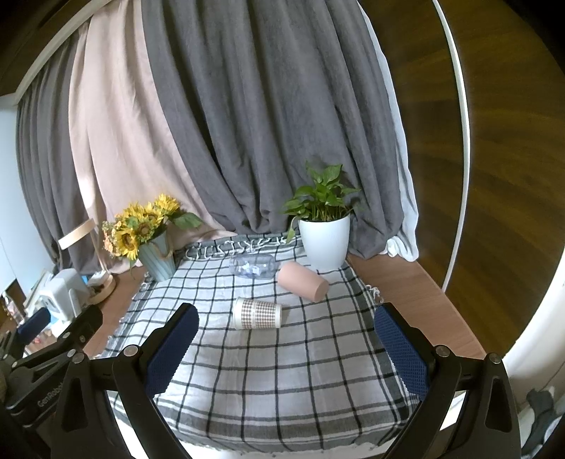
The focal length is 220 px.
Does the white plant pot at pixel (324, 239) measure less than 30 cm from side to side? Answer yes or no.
Yes
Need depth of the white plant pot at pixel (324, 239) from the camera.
About 53.3 cm
